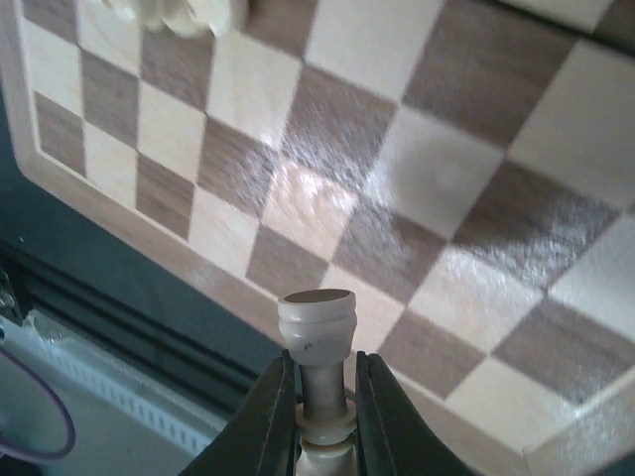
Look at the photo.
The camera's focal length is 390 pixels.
farther from lens, pixel (424, 164) or pixel (31, 429) ... pixel (31, 429)
real distance pixel (536, 212) to pixel (424, 164) (metres) ... 0.03
pixel (536, 212) distance from viewpoint (metres) ... 0.10
range to pixel (45, 339) (metres) ... 0.34
pixel (58, 326) camera distance (metres) ... 0.32
viewer distance to pixel (87, 18) (metres) ... 0.14
lens-to-pixel (182, 246) distance (metres) ... 0.17
pixel (58, 326) to pixel (45, 339) dist (metres) ... 0.03
